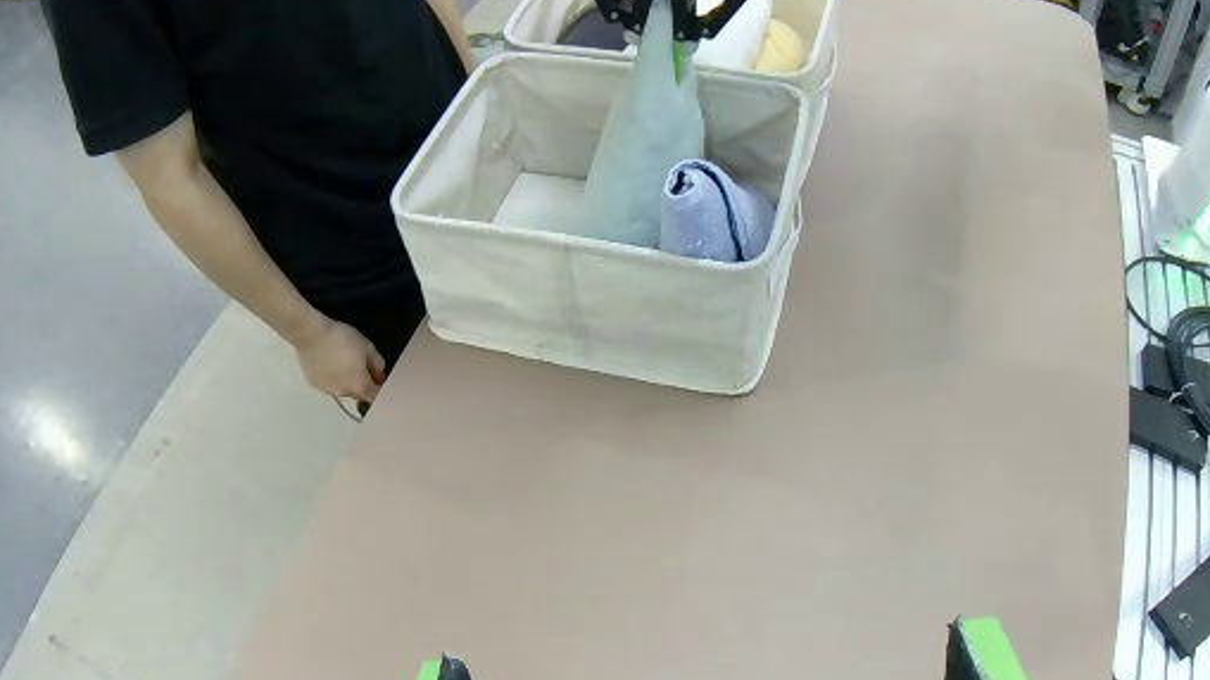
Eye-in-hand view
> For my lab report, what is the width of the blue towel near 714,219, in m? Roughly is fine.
About 0.06 m, judging by the image.
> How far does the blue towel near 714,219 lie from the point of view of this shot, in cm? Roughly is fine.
Roughly 55 cm from the viewpoint.
